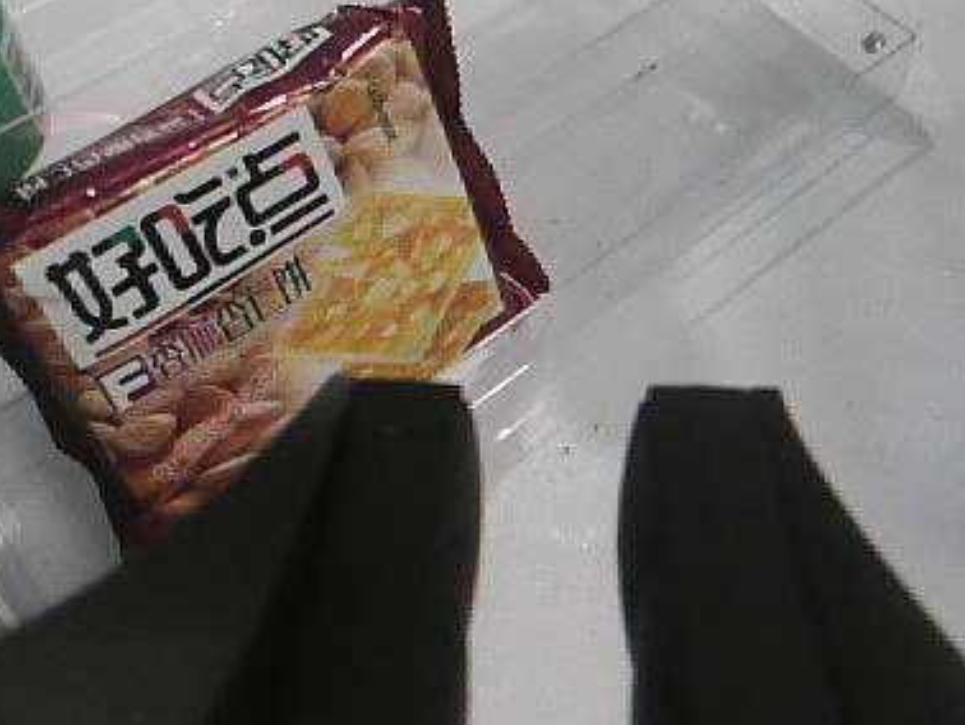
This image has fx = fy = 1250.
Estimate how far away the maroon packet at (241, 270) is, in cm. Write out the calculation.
True span ≈ 13.5 cm
Endpoints: (30, 392), (471, 138)
Span in the image = sqrt((471 - 30)^2 + (392 - 138)^2) = 509 px
Distance = focal length * true span / span in the image = 1250 * 13.5 / 509 = 33.2 cm
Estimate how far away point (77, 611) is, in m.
0.078
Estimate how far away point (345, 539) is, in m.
0.090
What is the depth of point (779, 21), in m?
0.512
